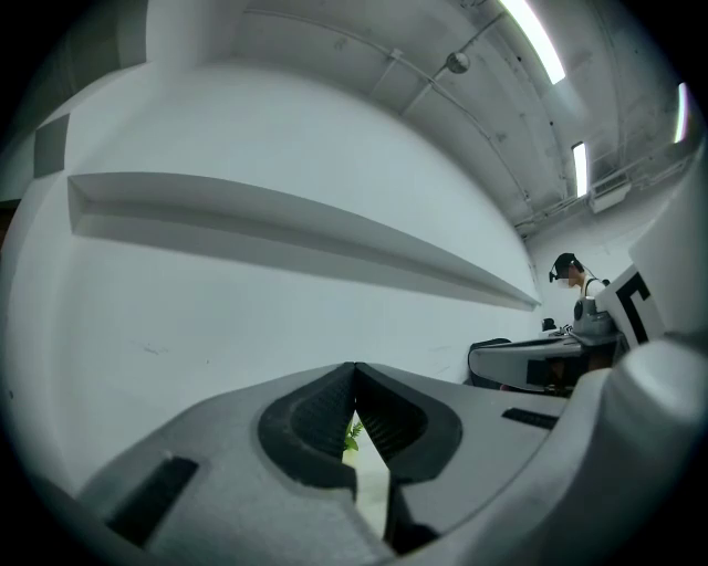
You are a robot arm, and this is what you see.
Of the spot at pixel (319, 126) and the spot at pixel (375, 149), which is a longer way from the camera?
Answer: Between the spot at pixel (375, 149) and the spot at pixel (319, 126), the one that lies farther from the camera is the spot at pixel (375, 149).
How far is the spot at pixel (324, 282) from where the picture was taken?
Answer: The photo places the spot at pixel (324, 282) at a depth of 0.541 m.
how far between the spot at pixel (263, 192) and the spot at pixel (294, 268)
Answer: Going straight from the spot at pixel (263, 192) to the spot at pixel (294, 268) covers 0.237 m.
